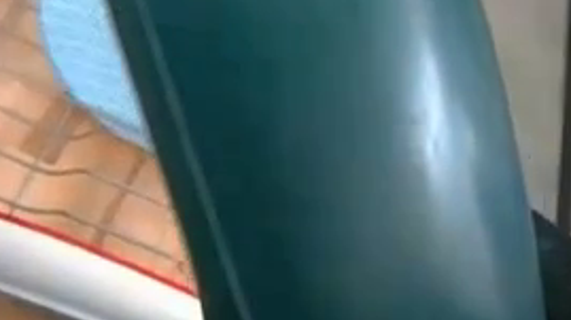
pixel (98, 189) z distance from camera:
48.8 cm
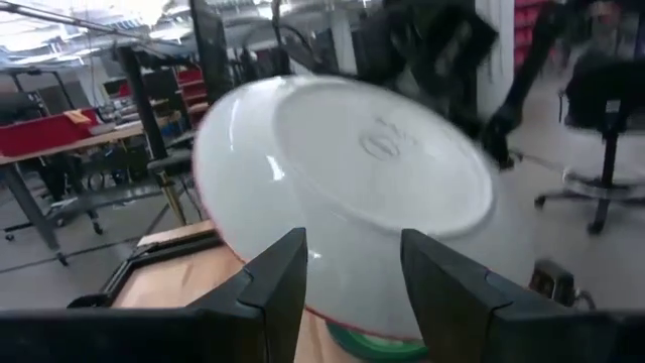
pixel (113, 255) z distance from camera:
273.8 cm
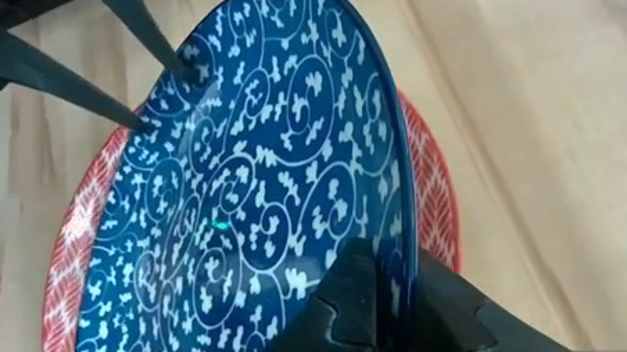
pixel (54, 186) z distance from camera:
28.6 cm
